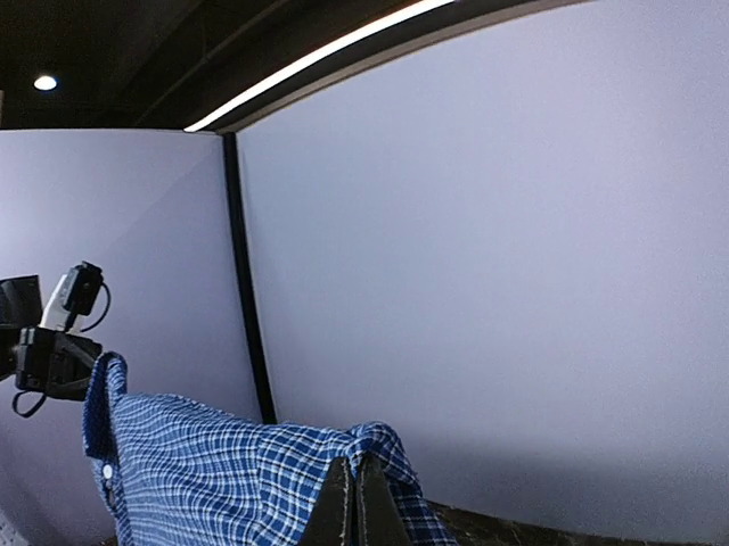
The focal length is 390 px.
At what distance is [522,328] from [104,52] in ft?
9.35

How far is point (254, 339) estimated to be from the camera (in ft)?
3.50

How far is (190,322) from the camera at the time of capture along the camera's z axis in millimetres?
933

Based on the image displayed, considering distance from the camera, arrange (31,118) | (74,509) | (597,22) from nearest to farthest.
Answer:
(597,22) → (74,509) → (31,118)

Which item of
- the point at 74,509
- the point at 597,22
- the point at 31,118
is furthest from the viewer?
the point at 31,118

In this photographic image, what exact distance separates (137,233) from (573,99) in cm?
93.2

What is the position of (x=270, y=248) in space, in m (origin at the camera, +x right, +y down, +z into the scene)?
(-0.216, -0.065, 0.991)

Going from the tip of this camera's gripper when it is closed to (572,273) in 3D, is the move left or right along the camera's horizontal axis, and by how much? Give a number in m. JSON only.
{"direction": "right", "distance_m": 0.340}

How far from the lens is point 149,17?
1.79 m

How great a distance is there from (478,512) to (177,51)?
2.96 m

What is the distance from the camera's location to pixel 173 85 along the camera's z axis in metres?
2.48

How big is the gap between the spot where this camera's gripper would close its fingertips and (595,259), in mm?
567

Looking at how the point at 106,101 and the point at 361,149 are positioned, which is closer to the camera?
the point at 361,149

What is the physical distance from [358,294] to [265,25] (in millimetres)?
2229

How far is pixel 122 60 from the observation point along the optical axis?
2.11 metres

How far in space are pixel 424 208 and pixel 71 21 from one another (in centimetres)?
239.8

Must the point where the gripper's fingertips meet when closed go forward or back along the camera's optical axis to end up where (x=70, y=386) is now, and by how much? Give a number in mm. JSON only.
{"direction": "forward", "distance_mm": 200}

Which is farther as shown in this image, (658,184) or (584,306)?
(584,306)

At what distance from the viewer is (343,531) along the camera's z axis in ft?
0.20

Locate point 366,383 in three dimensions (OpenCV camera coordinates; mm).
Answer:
(26, 242, 837)

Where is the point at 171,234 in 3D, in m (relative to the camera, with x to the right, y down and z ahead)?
(-0.458, -0.098, 0.902)

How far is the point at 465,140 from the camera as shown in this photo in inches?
24.72

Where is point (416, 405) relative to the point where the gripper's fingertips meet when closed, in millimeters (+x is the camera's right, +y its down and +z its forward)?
(126, 216, 664)

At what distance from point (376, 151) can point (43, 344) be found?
651mm

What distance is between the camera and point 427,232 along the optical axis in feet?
2.31

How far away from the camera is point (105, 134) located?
0.75 metres
